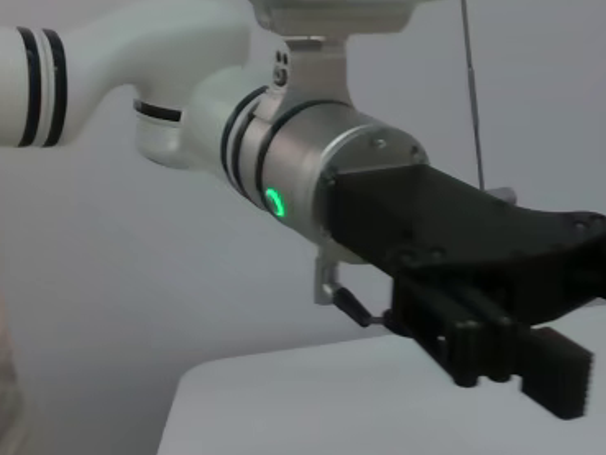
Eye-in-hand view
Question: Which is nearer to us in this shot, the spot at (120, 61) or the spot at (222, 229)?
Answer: The spot at (120, 61).

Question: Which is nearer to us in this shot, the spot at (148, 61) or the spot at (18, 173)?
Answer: The spot at (148, 61).

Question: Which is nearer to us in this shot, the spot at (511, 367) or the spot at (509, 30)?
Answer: The spot at (511, 367).

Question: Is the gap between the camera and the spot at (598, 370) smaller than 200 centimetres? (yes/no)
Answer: Yes.

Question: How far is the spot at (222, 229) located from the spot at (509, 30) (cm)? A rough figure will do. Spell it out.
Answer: Twenty-eight centimetres.

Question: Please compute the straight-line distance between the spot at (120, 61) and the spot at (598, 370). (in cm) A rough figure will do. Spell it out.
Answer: Forty-two centimetres.

